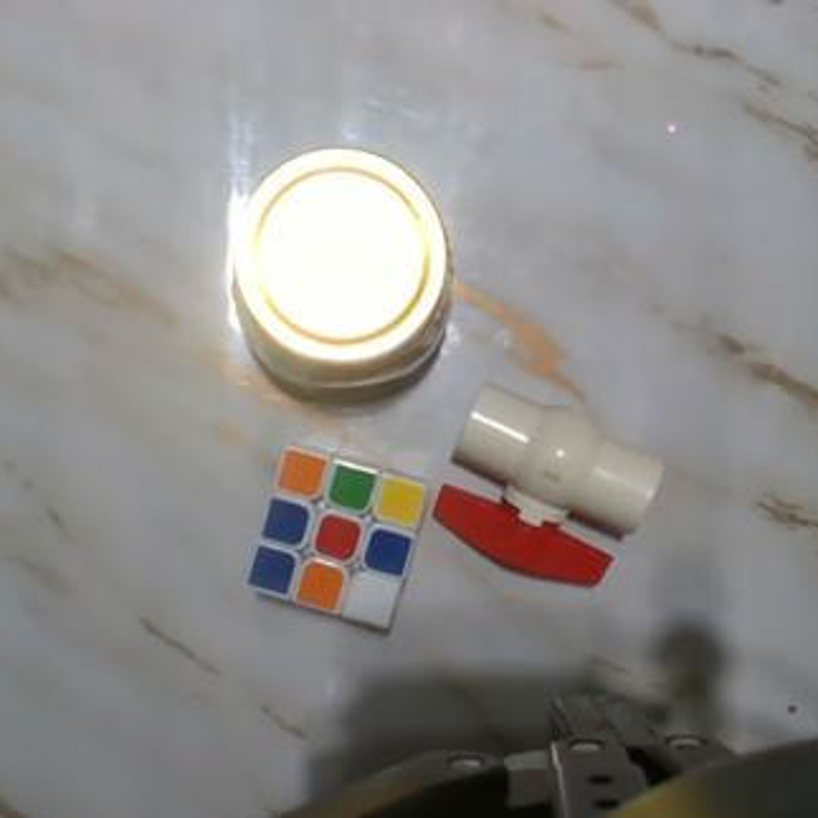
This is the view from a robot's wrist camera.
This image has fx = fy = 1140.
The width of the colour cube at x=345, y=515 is 0.054 m.
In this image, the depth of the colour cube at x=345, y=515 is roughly 0.409 m.
